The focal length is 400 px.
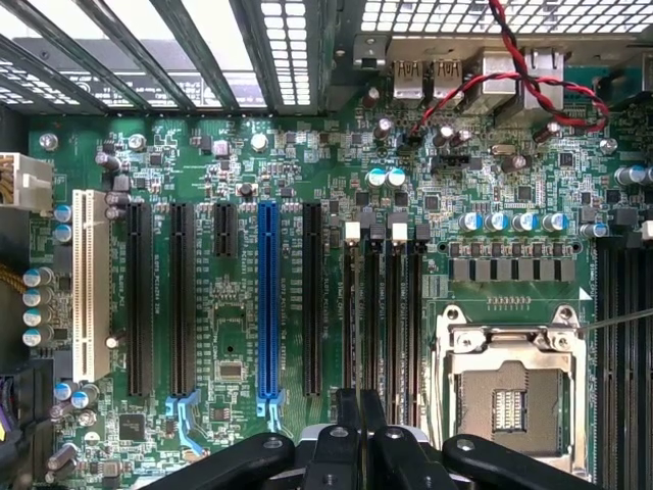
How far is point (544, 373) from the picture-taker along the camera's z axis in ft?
0.633

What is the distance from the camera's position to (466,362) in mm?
191

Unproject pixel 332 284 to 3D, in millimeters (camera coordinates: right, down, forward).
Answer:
(3, 16, 192)

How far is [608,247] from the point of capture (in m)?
0.190

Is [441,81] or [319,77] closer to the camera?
[319,77]

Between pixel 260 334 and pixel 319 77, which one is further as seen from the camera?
pixel 260 334

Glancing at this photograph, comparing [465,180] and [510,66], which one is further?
[465,180]

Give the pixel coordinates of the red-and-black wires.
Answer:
(526, 79)

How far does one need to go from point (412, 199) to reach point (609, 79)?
10.8 cm

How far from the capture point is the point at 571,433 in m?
0.194

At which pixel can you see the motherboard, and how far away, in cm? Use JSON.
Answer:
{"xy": [236, 164], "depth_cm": 19.2}

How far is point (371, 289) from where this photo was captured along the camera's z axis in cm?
19.1

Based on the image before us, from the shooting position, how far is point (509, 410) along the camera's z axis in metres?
0.193

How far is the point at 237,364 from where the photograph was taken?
192 mm

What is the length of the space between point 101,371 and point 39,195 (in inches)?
3.33

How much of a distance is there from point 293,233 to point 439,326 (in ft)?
0.272

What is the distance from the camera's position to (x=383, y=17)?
0.147 meters

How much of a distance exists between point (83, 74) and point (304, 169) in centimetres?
9.6

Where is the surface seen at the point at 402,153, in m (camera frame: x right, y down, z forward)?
(0.037, -0.046, 0.193)
